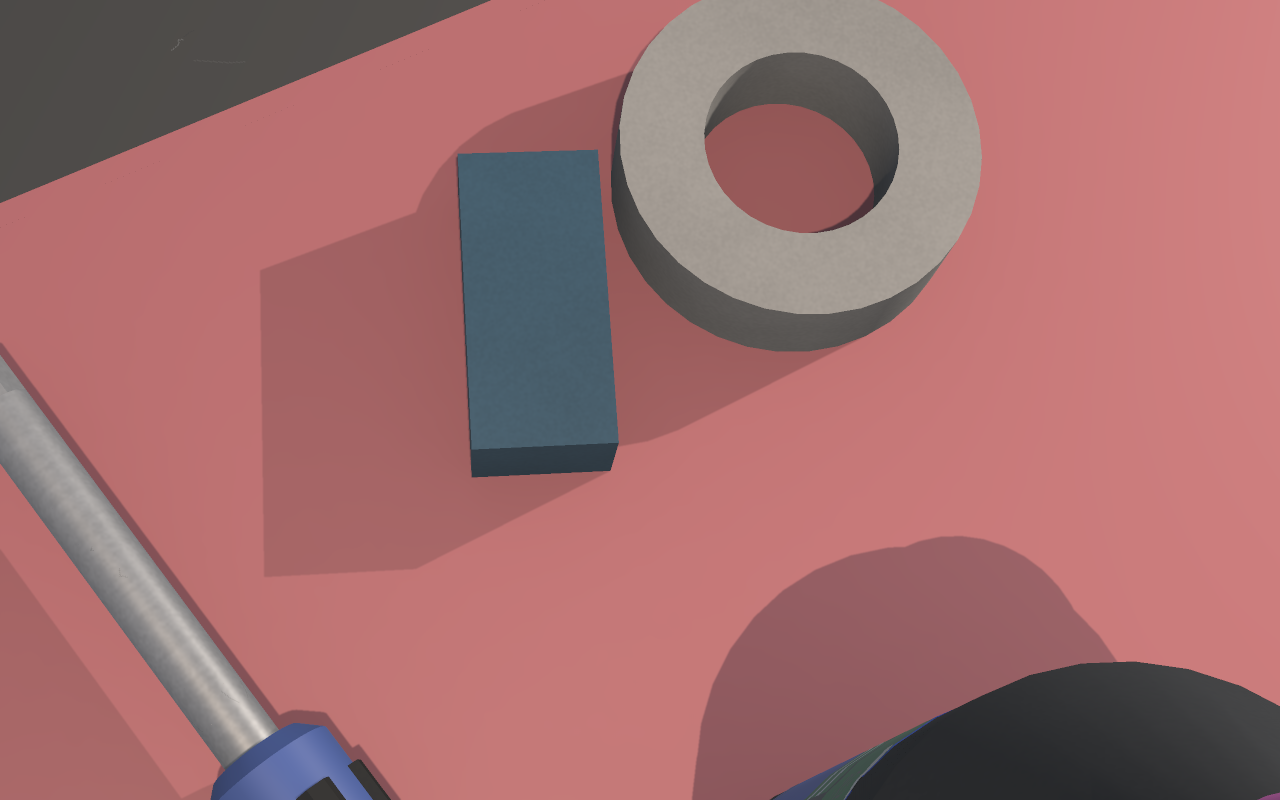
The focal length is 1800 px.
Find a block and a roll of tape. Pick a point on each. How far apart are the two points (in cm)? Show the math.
Block: pixel (536, 313), depth ≈ 28.2 cm
Roll of tape: pixel (830, 78), depth ≈ 30.3 cm
Difference in the image plane ≈ 6.3 cm
Depth difference = 30.3 - 28.2 = 2.1 cm
Distance = sqrt(difference in the image plane^2 + depth difference^2) = sqrt(6.3^2 + 2.1^2) = 6.6 cm
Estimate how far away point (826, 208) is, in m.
0.310
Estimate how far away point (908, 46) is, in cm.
29.9
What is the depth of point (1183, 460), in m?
0.303
